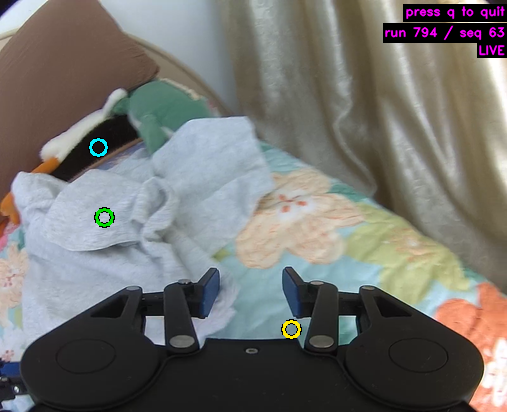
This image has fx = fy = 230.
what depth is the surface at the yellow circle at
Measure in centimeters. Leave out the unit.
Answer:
16
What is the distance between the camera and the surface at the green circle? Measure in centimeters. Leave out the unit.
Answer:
19
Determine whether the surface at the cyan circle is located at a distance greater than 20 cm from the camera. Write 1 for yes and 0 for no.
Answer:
1
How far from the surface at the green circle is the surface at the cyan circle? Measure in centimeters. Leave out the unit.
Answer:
28
